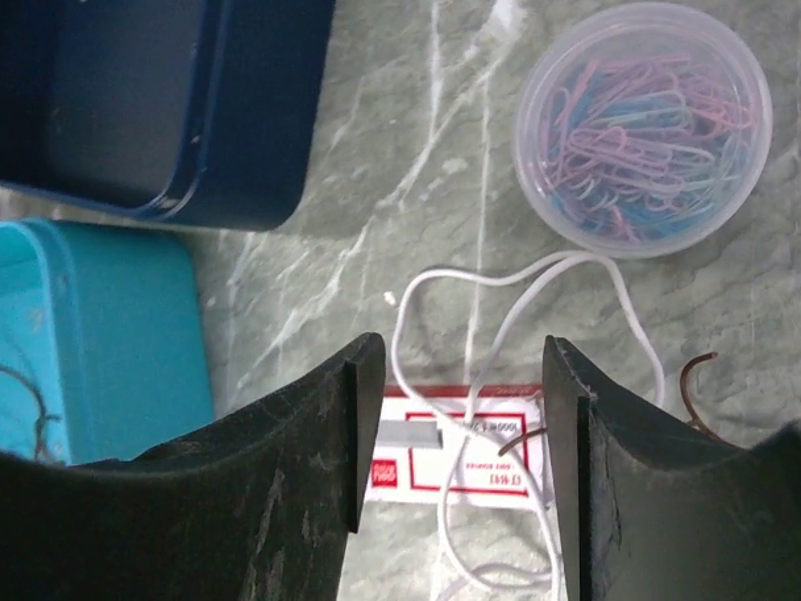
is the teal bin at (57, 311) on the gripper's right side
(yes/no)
no
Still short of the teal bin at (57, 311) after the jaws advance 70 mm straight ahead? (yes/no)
no
